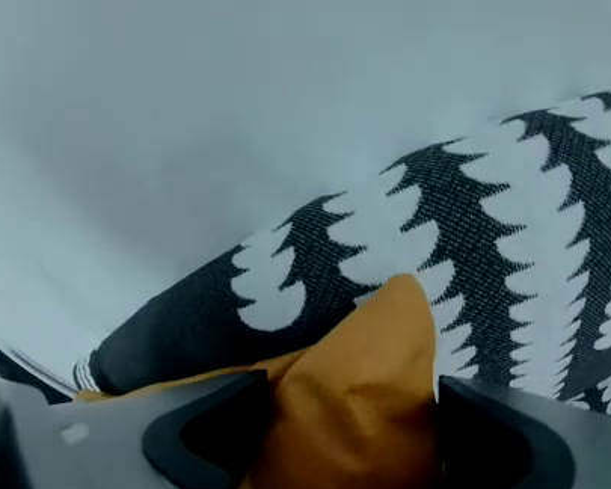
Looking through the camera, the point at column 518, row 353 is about 8.4 cm away.
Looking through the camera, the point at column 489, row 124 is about 9.9 cm away.
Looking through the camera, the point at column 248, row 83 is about 11.3 cm away.
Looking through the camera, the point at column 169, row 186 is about 15.1 cm away.
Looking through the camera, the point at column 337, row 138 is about 12.2 cm away.
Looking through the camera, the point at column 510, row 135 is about 7.6 cm away.
